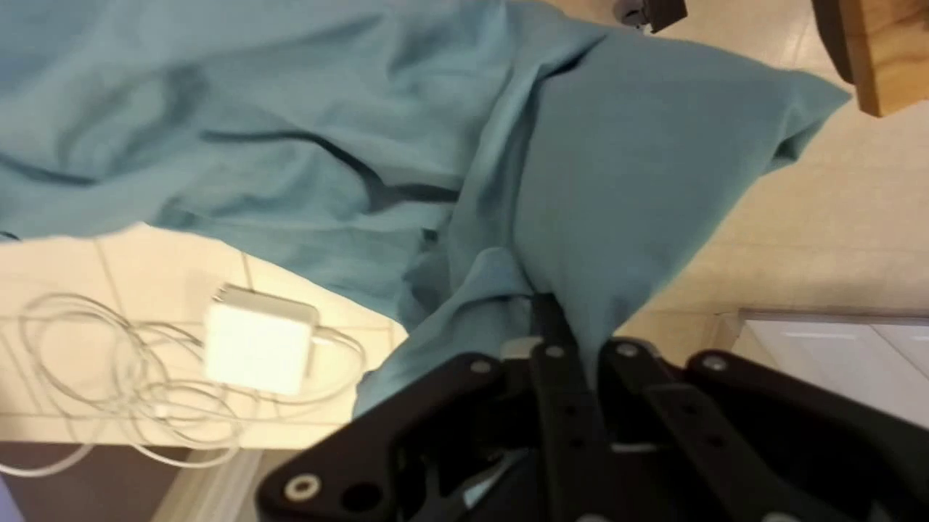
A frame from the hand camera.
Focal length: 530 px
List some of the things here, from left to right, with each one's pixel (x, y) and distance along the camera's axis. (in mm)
1. white cable: [205, 414], 500 mm
2. white power adapter: [253, 340], 425 mm
3. white cabinet: [885, 367], 1354 mm

